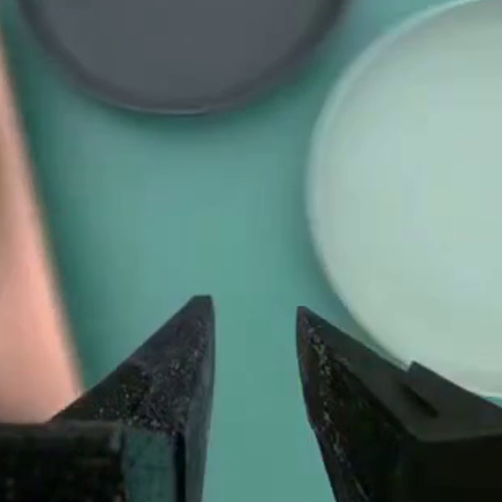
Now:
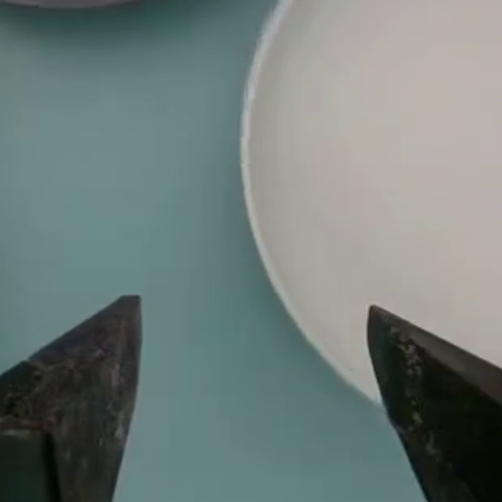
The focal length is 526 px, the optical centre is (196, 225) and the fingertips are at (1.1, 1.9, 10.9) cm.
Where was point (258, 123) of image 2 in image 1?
[323, 180]
